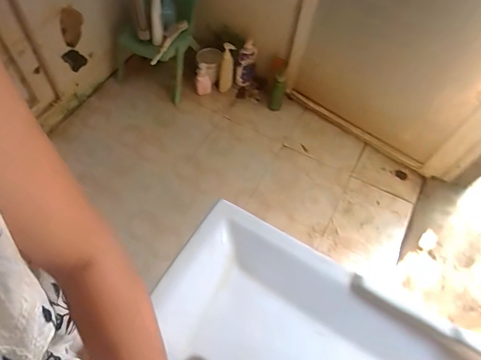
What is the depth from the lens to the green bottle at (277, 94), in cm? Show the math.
Edges: (283, 72), (274, 111)
Physical size across the view ≈ 17.6 cm
Apparent size = sqrt((283 - 274)^2 + (111 - 72)^2) = 40 px
Focal length ≈ 350 px
Distance = focal length * physical size / apparent size = 350 * 17.6 / 40 = 154.0 cm
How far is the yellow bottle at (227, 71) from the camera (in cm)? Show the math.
Edges: (229, 42), (223, 93)
Physical size across the view ≈ 23.1 cm
Apparent size = sqrt((229 - 223)^2 + (93 - 42)^2) = 51 px
Distance = focal length * physical size / apparent size = 350 * 23.1 / 51 = 158.5 cm
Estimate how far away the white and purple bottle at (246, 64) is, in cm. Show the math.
Edges: (249, 39), (242, 88)
Physical size across the view ≈ 22.2 cm
Apparent size = sqrt((249 - 242)^2 + (88 - 39)^2) = 49 px
Distance = focal length * physical size / apparent size = 350 * 22.2 / 49 = 158.6 cm
